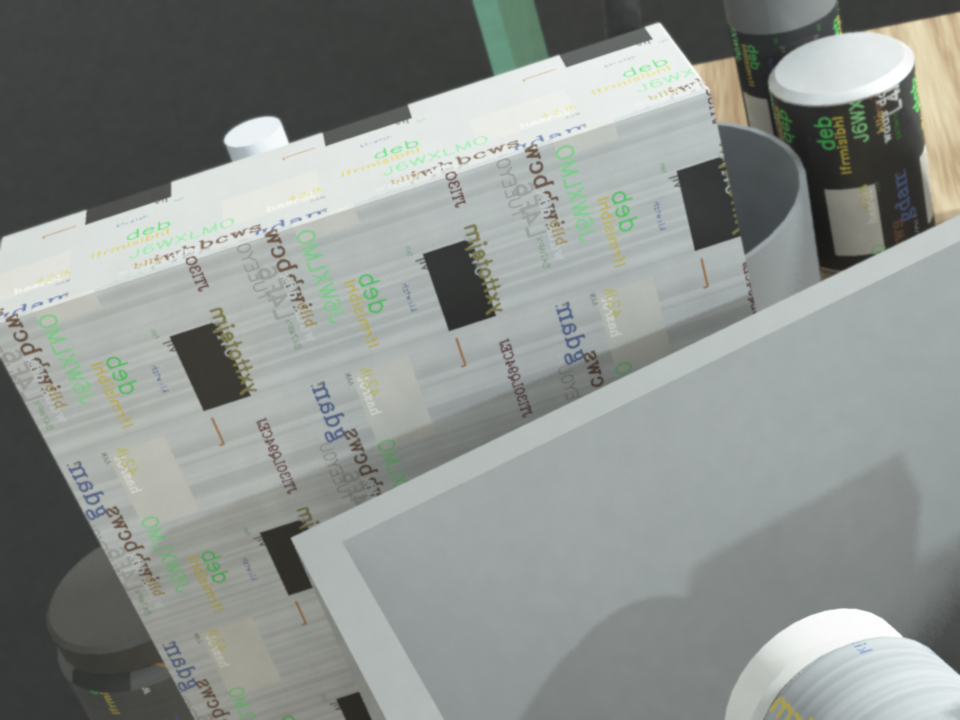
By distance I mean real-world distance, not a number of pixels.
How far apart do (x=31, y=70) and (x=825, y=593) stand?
3966 mm

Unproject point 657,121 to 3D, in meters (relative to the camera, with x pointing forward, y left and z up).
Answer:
(0.460, -0.051, 0.068)

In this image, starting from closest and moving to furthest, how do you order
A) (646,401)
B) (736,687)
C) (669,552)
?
1. (736,687)
2. (646,401)
3. (669,552)

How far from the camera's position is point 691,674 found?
0.511 meters

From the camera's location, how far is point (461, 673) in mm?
474

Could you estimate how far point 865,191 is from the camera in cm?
82.6

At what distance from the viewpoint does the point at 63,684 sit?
2149 millimetres

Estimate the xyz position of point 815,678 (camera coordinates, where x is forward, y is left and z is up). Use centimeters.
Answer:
(40.2, -8.4, -8.0)

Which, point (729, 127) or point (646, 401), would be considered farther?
point (729, 127)

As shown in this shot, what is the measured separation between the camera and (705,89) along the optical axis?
457 millimetres

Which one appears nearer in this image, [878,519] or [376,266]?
[376,266]

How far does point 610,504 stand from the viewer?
1.531 ft

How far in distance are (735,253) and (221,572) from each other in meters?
0.193

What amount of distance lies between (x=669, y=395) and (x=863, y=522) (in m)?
0.096

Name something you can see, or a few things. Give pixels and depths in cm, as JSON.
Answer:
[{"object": "can", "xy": [856, 143], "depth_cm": 81.1}]

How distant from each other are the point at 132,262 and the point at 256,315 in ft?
0.127

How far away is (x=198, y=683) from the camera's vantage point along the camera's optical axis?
21.33 inches

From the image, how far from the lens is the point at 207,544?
20.16 inches
